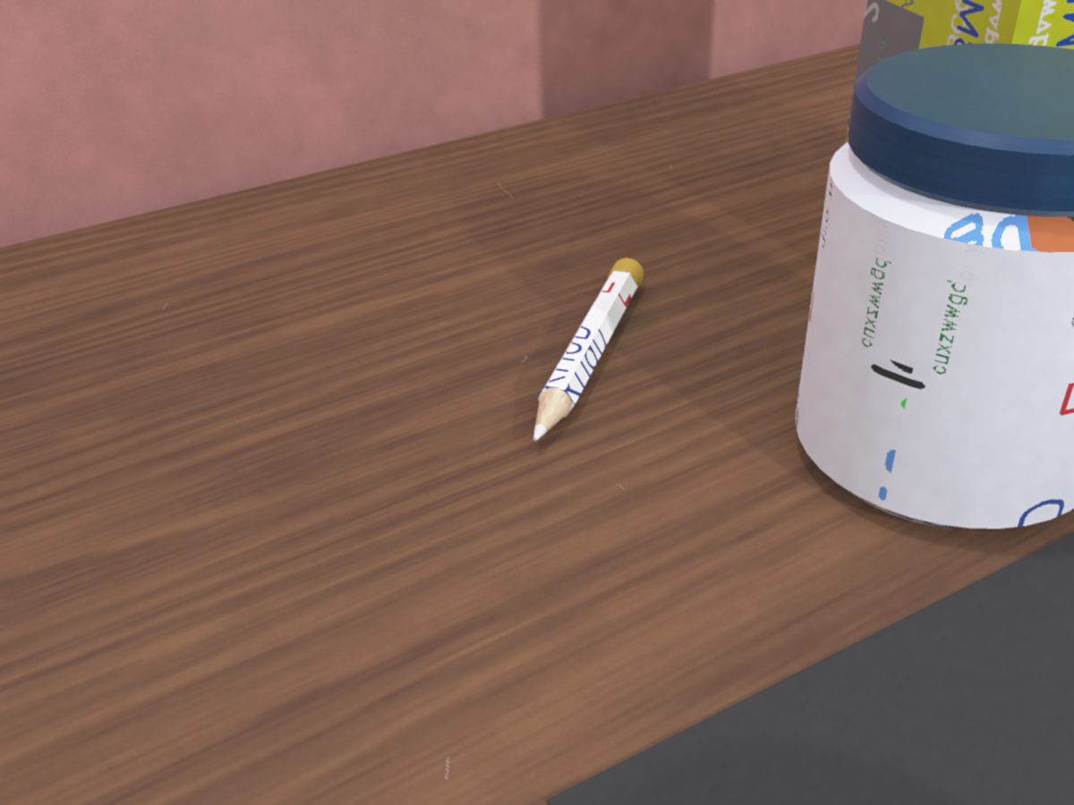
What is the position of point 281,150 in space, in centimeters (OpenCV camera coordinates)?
(-11.2, -11.0, 43.8)

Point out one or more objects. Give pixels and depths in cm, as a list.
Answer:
- pencil (587, 345): 29.2 cm

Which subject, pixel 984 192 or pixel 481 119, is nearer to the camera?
pixel 984 192

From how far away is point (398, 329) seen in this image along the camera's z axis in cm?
32.3

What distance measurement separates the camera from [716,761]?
18.7cm

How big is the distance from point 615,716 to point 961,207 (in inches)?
4.74

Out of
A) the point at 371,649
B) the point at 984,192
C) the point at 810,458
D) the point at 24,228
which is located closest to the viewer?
the point at 984,192

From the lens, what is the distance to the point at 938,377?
211mm

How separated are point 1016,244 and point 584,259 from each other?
0.610ft

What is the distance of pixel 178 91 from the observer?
40.4 cm

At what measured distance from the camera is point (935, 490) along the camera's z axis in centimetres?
22.5

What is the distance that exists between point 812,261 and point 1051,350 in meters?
0.156

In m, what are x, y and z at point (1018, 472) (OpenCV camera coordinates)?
(0.105, 0.015, 0.219)

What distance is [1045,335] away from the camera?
7.83 inches

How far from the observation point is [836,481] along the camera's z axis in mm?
243

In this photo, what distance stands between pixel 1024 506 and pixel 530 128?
1.030ft

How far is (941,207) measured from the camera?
197mm

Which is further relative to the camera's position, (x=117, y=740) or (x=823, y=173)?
(x=823, y=173)
